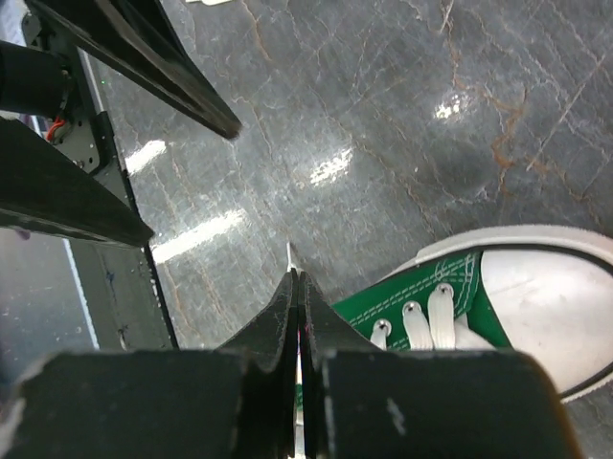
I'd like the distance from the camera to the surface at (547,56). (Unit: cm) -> 18.4
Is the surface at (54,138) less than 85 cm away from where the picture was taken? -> yep
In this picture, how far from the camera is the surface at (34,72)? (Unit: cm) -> 34.3
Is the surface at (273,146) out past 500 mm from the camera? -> nope
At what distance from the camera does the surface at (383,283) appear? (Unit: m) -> 0.204
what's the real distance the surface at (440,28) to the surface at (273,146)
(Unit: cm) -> 12.8
